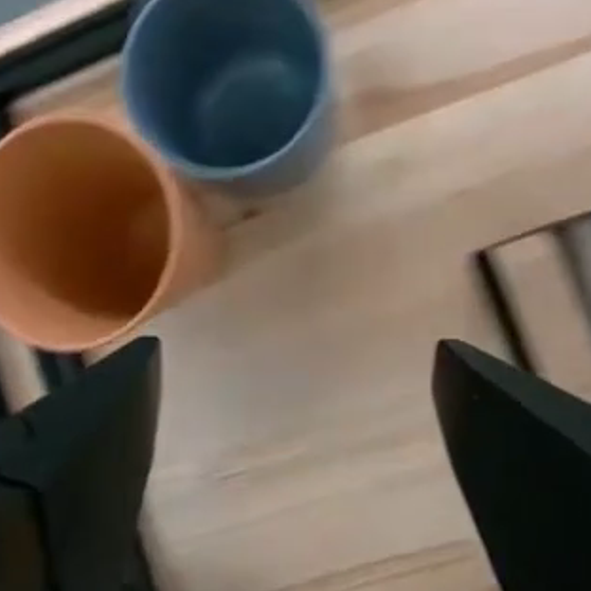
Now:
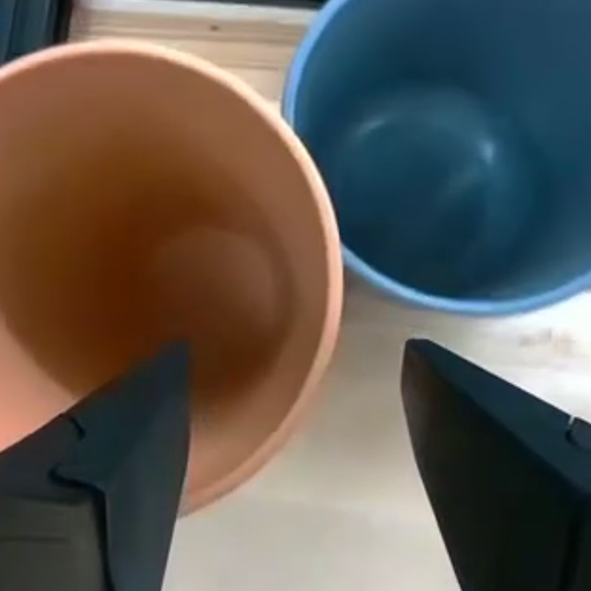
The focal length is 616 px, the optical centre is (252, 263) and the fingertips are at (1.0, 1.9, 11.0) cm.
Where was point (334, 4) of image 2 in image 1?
[125, 53]
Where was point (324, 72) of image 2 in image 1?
[154, 84]
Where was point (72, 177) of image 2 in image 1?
[49, 205]
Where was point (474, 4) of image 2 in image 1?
[207, 7]
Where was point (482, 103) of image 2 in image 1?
[262, 48]
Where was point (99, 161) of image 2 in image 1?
[59, 191]
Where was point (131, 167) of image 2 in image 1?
[78, 186]
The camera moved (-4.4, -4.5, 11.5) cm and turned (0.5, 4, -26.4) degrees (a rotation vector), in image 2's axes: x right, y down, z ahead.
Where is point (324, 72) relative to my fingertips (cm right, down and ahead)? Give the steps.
Match in image 1: (154, 84)
Lens distortion: small
With the camera's turn undone = (154, 84) rotated by (-0.5, -4, 26.4) degrees = (201, 53)
Shift in x = 201 - 324 = -123 px
Pixels from centre = 201 - 252 = -51 px
Depth = (focal length * move right - pixels from centre * move ahead) / shift = (616 * (-4.4) - (-51) * 11.5) / (-123) = (-2710.4 - (-586.5)) / (-123) = -2123.9 / (-123) = 17.3 cm
Right of the camera = (x - centre x) * depth / focal length = (324 - 252) * 17.3 / 616 = 2.0 cm
Down from the camera = (y - centre y) * depth / focal length = (72 - 263) * 17.3 / 616 = -5.4 cm
Offset = (right, down, depth) - fingertips = (2.0, -5.4, 17.3) - (1.0, 1.9, 11.0) = (1.0, -7.3, 6.3) cm
Between the fingers? no
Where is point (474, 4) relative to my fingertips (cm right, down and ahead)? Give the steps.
Match in image 1: (207, 7)
Lens distortion: small
With the camera's turn undone = (207, 7) rotated by (-0.5, -4, 26.4) degrees = (283, 10)
Shift in x = 283 - 474 = -191 px
Pixels from centre = 283 - 252 = 31 px
Depth = (focal length * move right - pixels from centre * move ahead) / shift = (616 * (-4.4) - 31 * 11.5) / (-191) = (-2710.4 - 356.5) / (-191) = -3066.9 / (-191) = 16.1 cm
Right of the camera = (x - centre x) * depth / focal length = (474 - 252) * 16.1 / 616 = 5.8 cm
Down from the camera = (y - centre y) * depth / focal length = (4 - 263) * 16.1 / 616 = -6.8 cm
Offset = (right, down, depth) - fingertips = (5.8, -6.8, 16.1) - (1.0, 1.9, 11.0) = (4.8, -8.7, 5.1) cm
Between the fingers? no
